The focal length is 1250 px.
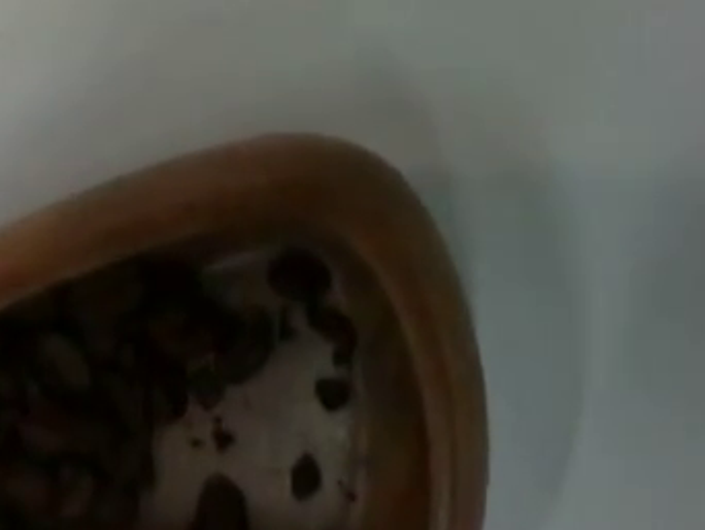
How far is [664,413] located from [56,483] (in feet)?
0.293

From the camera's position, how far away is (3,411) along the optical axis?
17.5 cm

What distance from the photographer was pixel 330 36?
0.588 feet

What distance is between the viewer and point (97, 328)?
176mm

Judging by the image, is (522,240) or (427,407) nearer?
(427,407)

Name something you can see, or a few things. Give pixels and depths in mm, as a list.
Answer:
- cup [394, 260]: 162 mm

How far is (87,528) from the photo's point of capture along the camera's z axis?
0.595ft

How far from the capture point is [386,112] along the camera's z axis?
181 millimetres

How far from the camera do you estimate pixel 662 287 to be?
0.606ft

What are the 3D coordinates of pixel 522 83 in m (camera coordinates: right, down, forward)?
(0.024, -0.026, 0.180)

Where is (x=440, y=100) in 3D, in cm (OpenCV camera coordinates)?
(1.3, -2.4, 18.1)

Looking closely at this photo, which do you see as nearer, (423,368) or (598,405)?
(423,368)

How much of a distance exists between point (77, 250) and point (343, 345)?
0.137 ft

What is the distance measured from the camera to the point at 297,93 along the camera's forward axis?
0.591 feet

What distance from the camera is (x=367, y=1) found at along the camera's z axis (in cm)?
17.9

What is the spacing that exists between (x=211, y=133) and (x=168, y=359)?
0.033 metres
